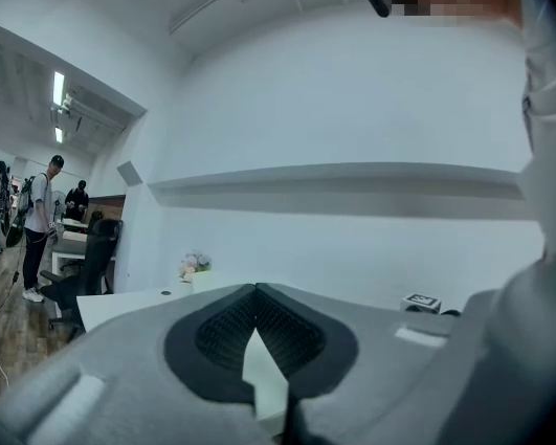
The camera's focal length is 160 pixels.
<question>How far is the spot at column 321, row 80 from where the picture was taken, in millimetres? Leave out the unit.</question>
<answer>565</answer>
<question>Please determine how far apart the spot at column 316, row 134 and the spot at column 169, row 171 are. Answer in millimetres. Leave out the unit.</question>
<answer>932</answer>
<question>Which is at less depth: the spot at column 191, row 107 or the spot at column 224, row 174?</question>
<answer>spot at column 224, row 174</answer>
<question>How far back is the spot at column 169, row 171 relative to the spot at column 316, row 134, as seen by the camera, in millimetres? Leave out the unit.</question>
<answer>327</answer>
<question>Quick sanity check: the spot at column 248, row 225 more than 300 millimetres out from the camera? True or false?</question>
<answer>True</answer>
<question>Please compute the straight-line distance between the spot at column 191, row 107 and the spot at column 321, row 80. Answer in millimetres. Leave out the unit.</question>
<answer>978</answer>
